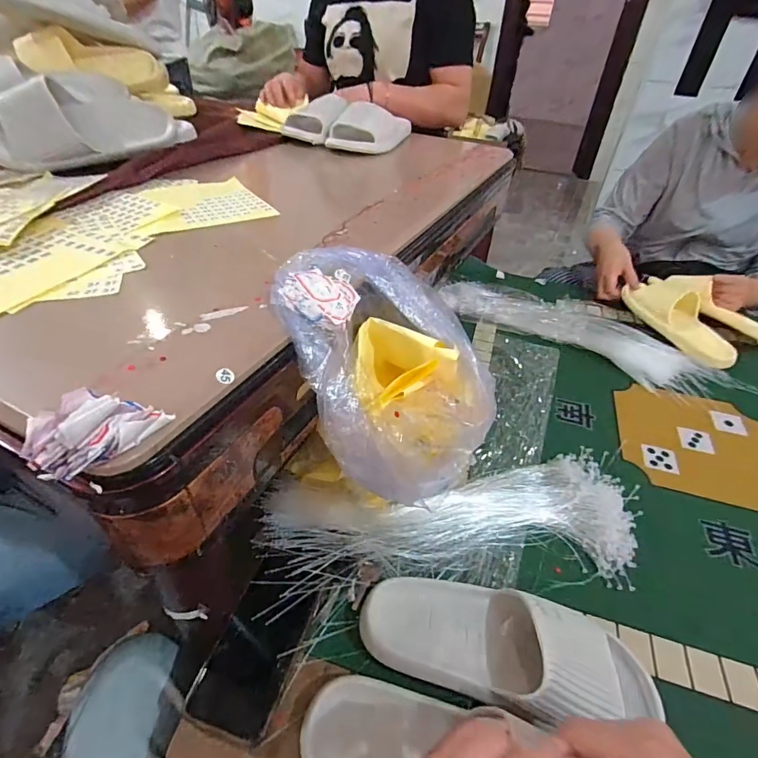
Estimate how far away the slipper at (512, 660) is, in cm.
37.9
